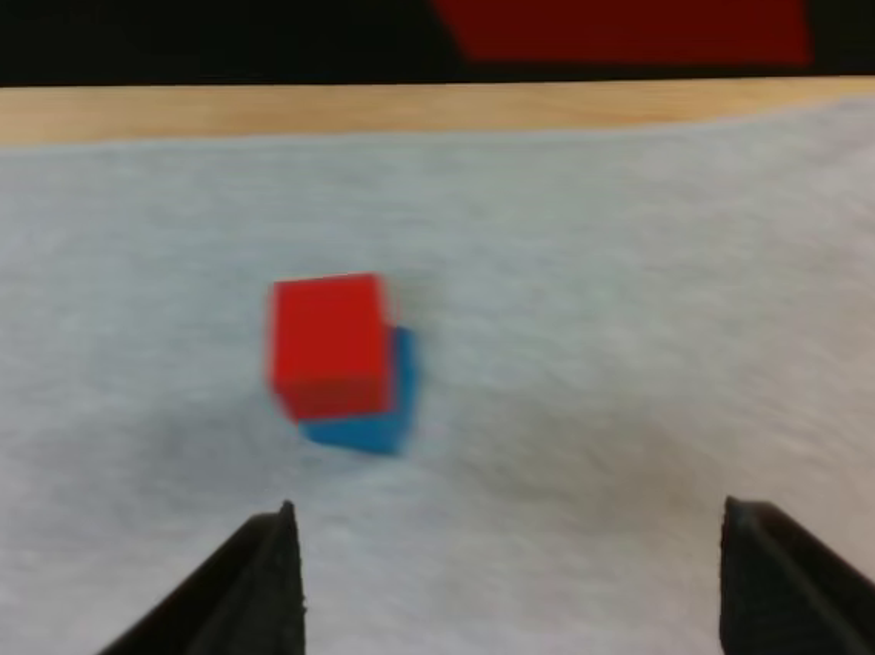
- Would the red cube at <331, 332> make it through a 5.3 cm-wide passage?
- yes
